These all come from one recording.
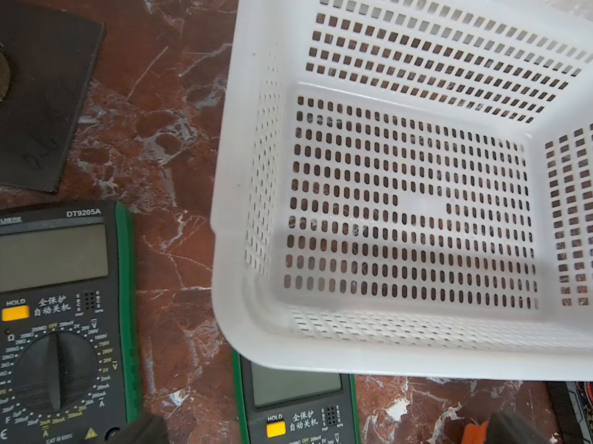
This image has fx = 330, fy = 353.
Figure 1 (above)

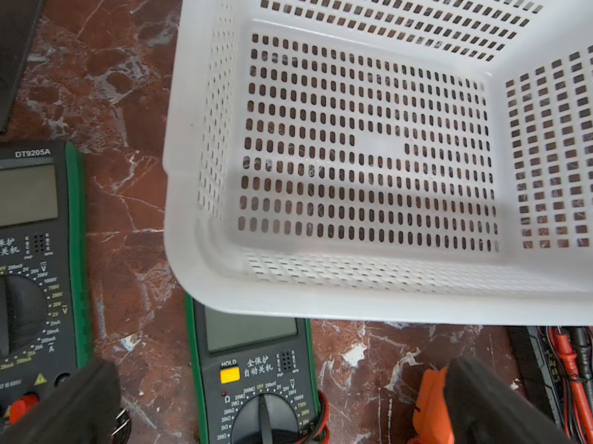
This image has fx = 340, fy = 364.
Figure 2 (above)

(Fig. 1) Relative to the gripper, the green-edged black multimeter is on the left.
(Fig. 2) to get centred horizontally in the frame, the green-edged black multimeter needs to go right.
